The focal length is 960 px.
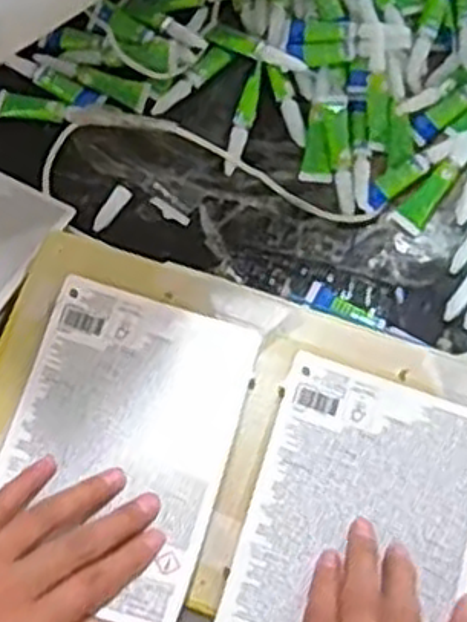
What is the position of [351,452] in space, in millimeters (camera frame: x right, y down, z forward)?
(62, 73, 527)

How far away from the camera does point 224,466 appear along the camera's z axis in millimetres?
515

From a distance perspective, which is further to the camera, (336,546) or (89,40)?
(89,40)

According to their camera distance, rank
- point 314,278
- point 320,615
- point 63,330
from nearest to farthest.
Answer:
point 320,615, point 63,330, point 314,278

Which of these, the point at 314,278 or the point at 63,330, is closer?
the point at 63,330

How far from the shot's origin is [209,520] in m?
0.502

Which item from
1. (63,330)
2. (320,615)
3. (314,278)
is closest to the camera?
(320,615)

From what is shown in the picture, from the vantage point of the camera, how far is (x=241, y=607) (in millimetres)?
499

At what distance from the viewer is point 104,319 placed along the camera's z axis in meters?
0.538

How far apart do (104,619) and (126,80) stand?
1.095 ft

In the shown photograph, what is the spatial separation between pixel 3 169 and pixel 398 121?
0.255m

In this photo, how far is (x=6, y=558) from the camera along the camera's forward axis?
1.511 feet

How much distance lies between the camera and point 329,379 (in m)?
0.538

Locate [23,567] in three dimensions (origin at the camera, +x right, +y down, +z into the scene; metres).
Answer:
(-0.098, 0.118, 0.457)

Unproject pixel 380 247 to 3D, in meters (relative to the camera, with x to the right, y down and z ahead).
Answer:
(0.092, -0.041, 0.609)

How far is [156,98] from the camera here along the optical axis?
0.618 meters

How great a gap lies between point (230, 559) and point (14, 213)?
238mm

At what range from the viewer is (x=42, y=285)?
54.6 cm

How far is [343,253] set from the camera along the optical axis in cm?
60.7

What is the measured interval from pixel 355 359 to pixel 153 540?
15.0cm

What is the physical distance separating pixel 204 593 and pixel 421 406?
152mm

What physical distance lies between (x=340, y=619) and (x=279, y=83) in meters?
0.333
